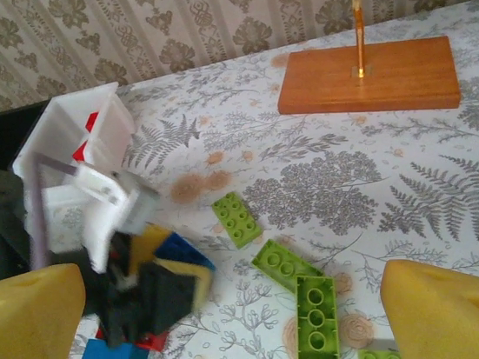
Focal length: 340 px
Is the gripper more to the left than the blue lego @ 176,248 is? Nope.
Could you estimate how far the blue lego @ 176,248 is from the camera (inches)? 13.7
